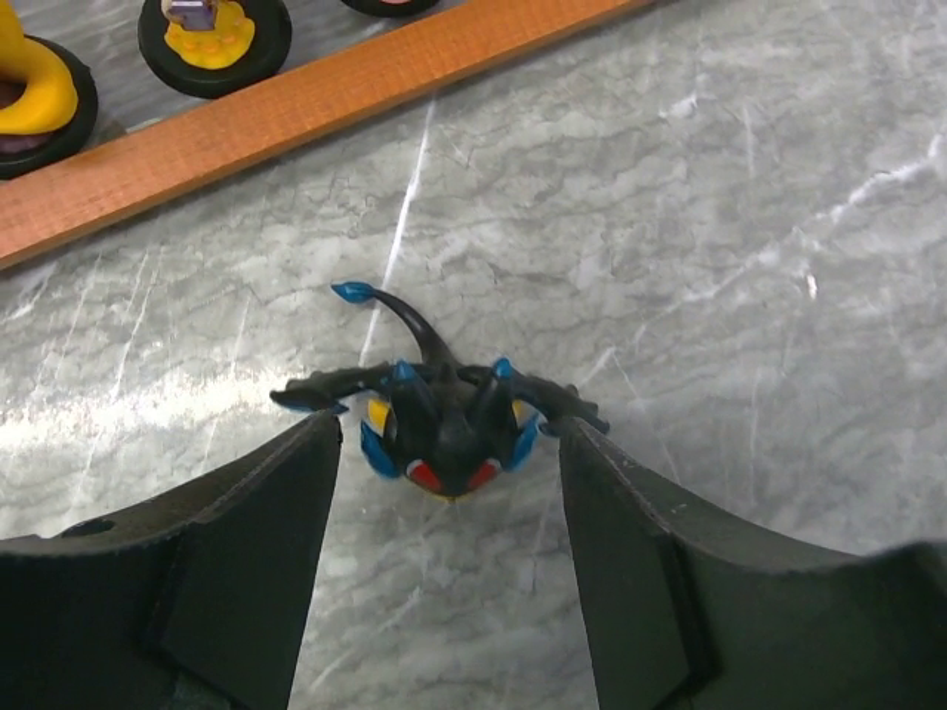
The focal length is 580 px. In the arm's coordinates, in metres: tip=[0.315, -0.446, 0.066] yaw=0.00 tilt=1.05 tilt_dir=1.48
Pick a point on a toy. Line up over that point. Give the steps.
Toy: at (449, 425)
Spot straight below the gripper: (448, 427)
Error right in the image ≈ -0.001 m
Error up in the image ≈ 0.000 m
Image right, in the arm's axes = (cos(yaw), sin(yaw)) = (cos(0.00), sin(0.00)) = (1.000, 0.000)
Image up, in the arm's axes = (-sin(yaw), cos(yaw)) = (0.000, 1.000)
Move = error right × image right + error up × image up = -0.001 × (1.000, 0.000) + 0.000 × (0.000, 1.000) = (-0.001, 0.000) m
New position = tip + move = (0.315, -0.446) + (-0.001, 0.000) = (0.314, -0.446) m
Distance to move = √((-0.001)² + 0.000²) = 0.001 m
Lined up already (within 0.02 m)? 0.001 < 0.02, so yes
